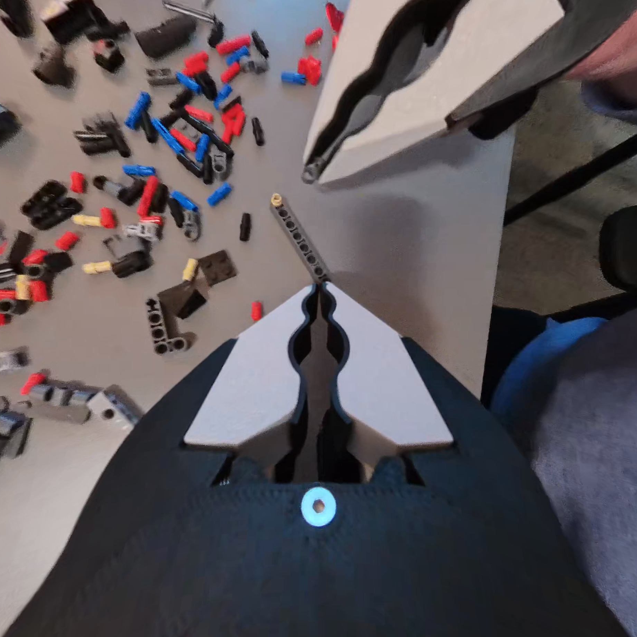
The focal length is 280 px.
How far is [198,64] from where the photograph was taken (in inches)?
6.61

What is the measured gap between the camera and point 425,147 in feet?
0.648

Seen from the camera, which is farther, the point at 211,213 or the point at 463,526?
the point at 211,213

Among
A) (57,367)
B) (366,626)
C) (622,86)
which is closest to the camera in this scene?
(366,626)

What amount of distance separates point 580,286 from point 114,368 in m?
1.602

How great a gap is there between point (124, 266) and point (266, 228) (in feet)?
0.254

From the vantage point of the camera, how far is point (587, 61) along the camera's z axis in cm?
11.3

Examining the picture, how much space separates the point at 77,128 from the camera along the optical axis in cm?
15.4

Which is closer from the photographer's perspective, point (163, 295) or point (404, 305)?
point (163, 295)

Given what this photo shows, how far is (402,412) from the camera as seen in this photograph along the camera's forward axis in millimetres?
71

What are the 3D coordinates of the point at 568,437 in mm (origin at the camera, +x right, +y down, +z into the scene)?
(152, 72, 169)

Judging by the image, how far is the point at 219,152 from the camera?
0.167 metres

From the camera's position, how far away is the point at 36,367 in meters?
0.136

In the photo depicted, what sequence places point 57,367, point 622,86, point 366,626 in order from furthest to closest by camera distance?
point 622,86
point 57,367
point 366,626

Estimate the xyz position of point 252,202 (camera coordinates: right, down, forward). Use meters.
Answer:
(-0.040, -0.071, 0.168)

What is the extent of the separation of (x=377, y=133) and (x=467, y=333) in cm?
13.3

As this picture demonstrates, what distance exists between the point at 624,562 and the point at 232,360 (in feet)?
0.733

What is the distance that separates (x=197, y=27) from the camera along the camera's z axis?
17.7cm

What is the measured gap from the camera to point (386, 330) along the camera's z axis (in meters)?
0.099

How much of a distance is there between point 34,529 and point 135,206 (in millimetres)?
162

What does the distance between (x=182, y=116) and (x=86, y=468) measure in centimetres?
19.6

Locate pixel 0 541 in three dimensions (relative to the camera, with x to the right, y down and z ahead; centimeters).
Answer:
(-13.9, 9.7, 12.5)
